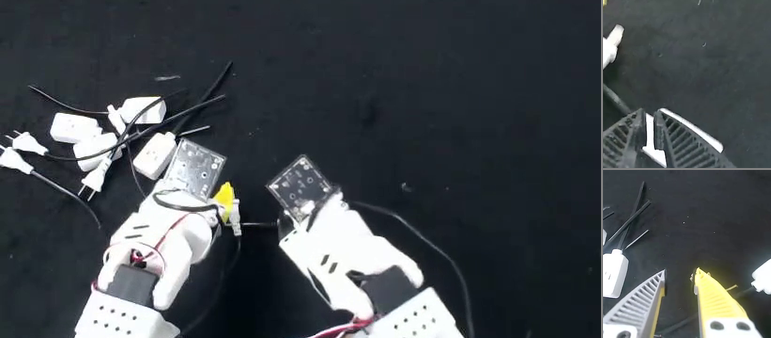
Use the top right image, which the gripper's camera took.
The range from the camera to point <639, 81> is 18.7 centimetres.
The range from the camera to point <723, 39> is 21.3 centimetres.
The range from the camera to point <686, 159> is 9.3 centimetres.
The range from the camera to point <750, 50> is 21.4 centimetres.
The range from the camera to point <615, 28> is 19.6 centimetres.
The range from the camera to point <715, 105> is 19.4 centimetres.
